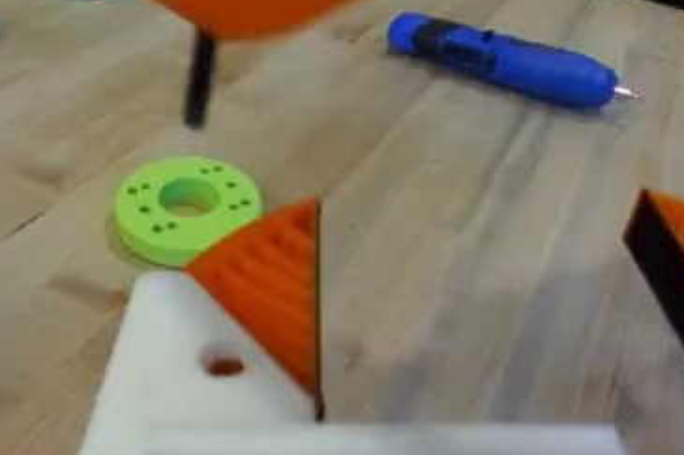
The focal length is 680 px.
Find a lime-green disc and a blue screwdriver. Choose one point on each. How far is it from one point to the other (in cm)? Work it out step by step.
Lime-green disc: at (188, 199), depth ≈ 43.4 cm
Blue screwdriver: at (559, 75), depth ≈ 57.2 cm
Offset across the image ≈ 30.4 cm
Depth offset = 57.2 - 43.4 = 13.8 cm
Total distance = √(offset across the image² + depth offset²) = √(30.4² + 13.8²) = 33.4 cm
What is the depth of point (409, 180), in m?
0.487
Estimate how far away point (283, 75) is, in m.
0.590
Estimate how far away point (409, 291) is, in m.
0.400
